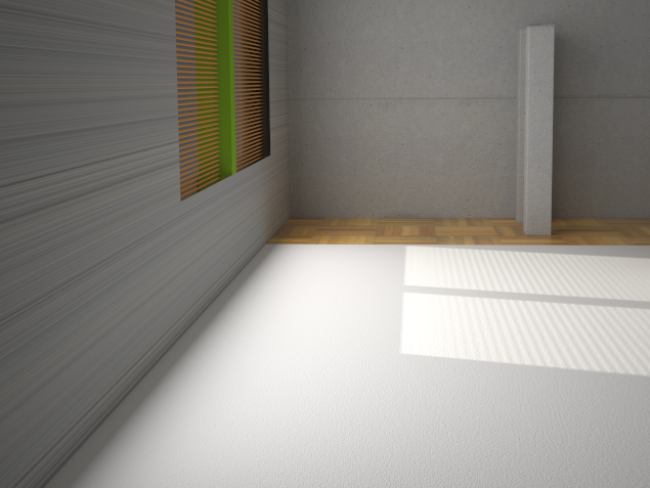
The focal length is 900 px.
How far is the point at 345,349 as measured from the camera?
4.28m

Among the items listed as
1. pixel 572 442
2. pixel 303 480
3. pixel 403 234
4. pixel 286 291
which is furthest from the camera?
pixel 403 234

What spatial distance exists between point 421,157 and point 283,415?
5039 mm

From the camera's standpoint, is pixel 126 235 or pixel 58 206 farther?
pixel 126 235

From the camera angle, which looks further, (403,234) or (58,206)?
(403,234)

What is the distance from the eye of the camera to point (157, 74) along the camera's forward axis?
13.2 feet

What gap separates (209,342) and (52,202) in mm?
1671

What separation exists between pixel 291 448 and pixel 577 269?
11.0 feet

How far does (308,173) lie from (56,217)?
5.44 m

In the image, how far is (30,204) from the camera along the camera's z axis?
275 centimetres

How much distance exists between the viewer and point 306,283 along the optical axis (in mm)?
5654

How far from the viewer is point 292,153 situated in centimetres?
829

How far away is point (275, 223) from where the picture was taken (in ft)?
24.7

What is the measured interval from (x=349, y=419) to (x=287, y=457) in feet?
1.29

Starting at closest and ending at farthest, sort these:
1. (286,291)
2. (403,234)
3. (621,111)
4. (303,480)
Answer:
(303,480)
(286,291)
(403,234)
(621,111)

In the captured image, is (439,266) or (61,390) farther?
(439,266)

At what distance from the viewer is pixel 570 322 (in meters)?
4.67

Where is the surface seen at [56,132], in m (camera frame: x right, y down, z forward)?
(-0.86, -0.36, 2.93)

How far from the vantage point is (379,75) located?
8085 mm

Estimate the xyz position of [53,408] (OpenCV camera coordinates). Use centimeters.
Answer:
(-86, 52, 297)

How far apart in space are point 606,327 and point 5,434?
9.91 ft

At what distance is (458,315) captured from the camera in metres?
4.85

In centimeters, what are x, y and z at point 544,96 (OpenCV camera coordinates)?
(174, -117, 705)
